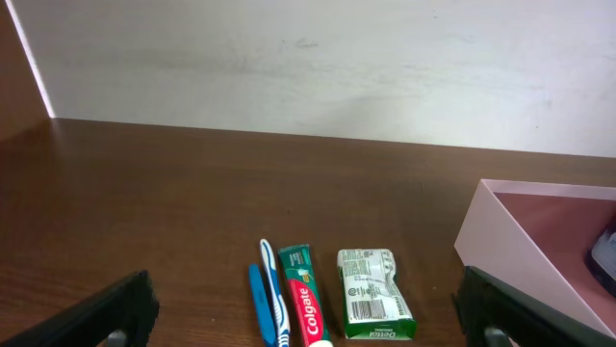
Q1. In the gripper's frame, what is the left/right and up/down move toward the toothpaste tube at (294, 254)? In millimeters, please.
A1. Left: 16 mm and down: 148 mm

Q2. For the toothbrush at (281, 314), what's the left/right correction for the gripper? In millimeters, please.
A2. Left: 23 mm

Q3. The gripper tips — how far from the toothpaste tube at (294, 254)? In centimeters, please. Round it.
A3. 24 cm

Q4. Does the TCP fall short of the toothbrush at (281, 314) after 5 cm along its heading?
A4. Yes

